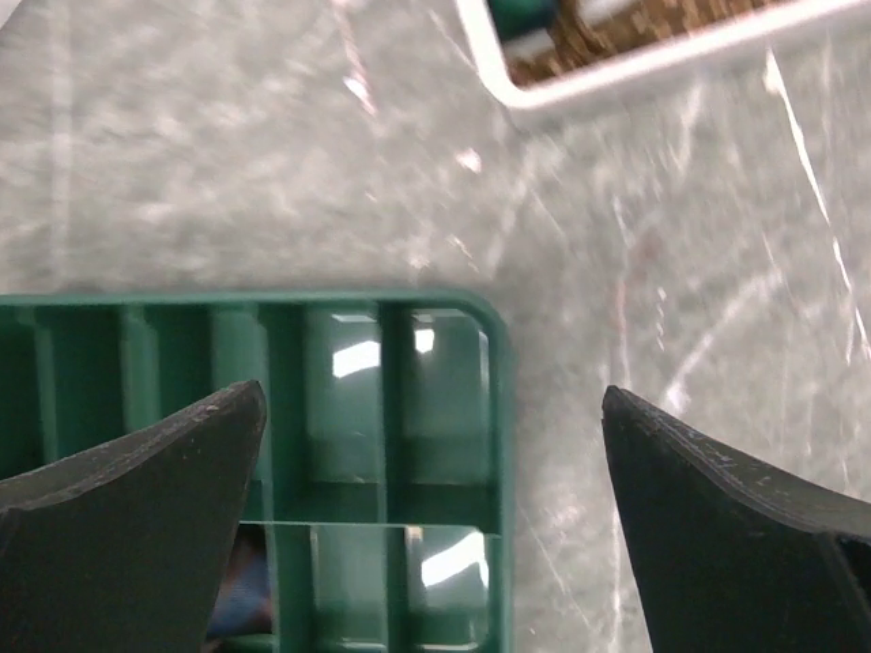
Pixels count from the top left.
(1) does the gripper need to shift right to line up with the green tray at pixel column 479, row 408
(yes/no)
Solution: yes
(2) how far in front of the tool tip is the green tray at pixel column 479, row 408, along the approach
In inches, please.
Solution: 4.3in
